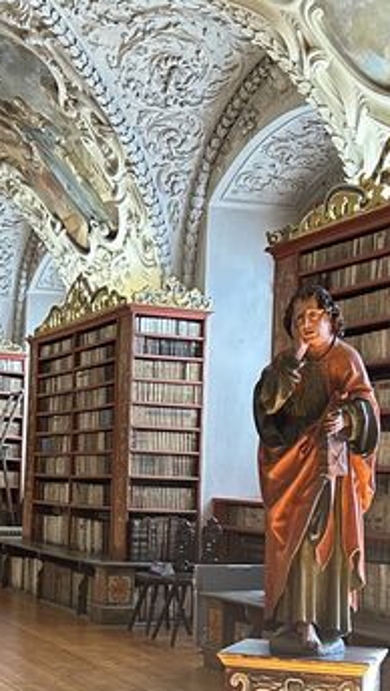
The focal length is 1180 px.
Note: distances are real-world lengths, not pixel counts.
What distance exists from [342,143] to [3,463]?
36.8 feet

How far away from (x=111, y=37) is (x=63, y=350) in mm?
4902

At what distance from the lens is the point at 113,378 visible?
14310mm

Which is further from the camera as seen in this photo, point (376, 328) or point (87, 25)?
point (87, 25)

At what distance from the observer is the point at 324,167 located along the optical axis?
13654 mm

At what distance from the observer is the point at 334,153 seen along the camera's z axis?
13369 mm

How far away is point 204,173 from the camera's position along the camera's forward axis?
544 inches

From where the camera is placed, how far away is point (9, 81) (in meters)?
13.9

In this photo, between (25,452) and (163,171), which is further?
(25,452)

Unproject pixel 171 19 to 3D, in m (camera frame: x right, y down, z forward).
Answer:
(-0.24, -3.25, 12.20)

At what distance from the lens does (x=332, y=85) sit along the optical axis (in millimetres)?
10225

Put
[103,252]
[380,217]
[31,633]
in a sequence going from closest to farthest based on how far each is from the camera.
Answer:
1. [380,217]
2. [31,633]
3. [103,252]

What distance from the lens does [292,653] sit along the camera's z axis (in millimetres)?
4482

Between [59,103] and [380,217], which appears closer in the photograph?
[380,217]

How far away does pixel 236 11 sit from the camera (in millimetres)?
10743

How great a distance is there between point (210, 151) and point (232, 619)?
19.5 ft

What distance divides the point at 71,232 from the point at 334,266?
7083 mm

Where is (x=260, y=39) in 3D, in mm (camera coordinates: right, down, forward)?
(568, -2684, 10777)

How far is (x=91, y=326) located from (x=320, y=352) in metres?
10.2

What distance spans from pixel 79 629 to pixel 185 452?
8.16 ft

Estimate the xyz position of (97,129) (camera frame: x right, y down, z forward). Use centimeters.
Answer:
(-110, -239, 1344)

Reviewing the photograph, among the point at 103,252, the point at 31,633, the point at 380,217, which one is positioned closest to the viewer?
the point at 380,217

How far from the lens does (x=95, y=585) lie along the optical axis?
13232 mm
